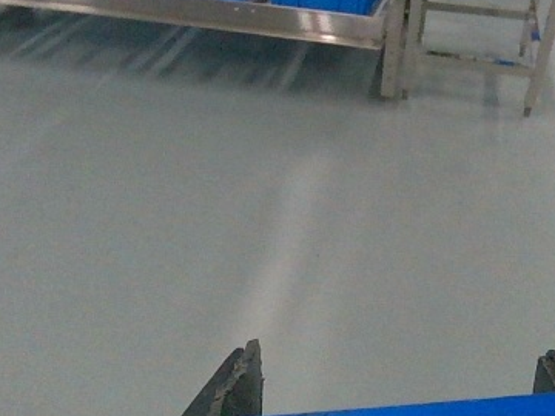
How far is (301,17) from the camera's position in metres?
2.104

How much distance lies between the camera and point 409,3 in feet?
7.640

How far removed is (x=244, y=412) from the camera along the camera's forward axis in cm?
9.3

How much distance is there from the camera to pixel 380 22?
6.711ft

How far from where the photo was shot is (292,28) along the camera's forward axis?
2124 mm
